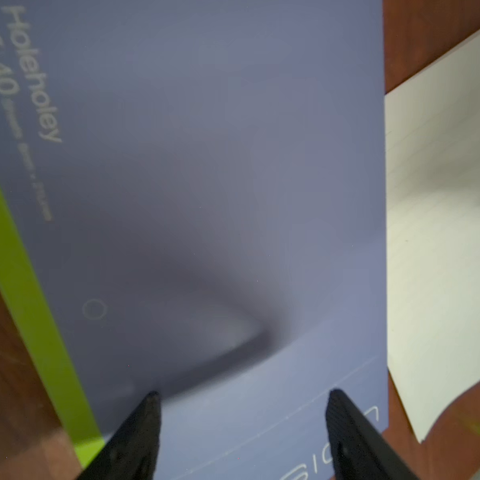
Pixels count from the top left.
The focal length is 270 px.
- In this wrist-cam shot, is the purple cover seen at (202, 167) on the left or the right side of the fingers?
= left
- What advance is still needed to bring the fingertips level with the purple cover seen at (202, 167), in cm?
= 3.4
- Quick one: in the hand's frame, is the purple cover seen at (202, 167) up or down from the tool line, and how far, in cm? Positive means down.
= -6.8
